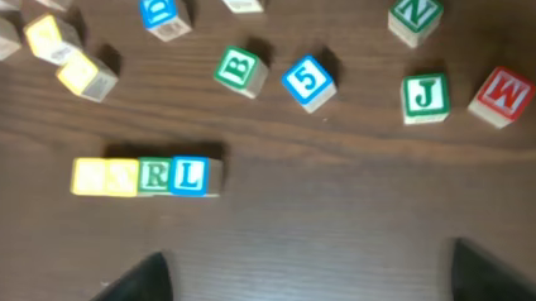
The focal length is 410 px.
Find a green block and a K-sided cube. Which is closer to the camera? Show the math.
Green block: at (154, 167), depth: about 33.0 cm
K-sided cube: at (506, 94), depth: about 28.4 cm
Compare the depths: 28.4 < 33.0
Closer to the camera: K-sided cube
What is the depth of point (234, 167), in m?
0.348
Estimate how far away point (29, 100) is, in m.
0.403
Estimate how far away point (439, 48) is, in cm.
32.8
